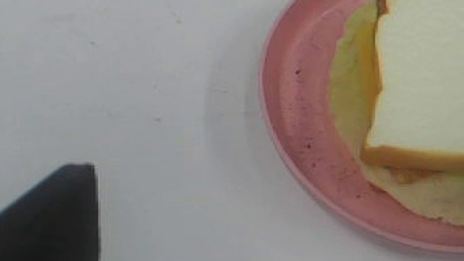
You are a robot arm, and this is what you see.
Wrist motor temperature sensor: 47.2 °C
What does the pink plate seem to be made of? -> Probably plastic
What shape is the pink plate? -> The pink plate is round.
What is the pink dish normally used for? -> It is a plate, normally used for holding or serving food.
Could you estimate how far the pink plate @ (297, 88) is from the fingertips of the gripper, in cm? Return JSON. -> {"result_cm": 29.9}
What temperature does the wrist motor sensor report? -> The wrist motor sensor reports 47.2 °C.
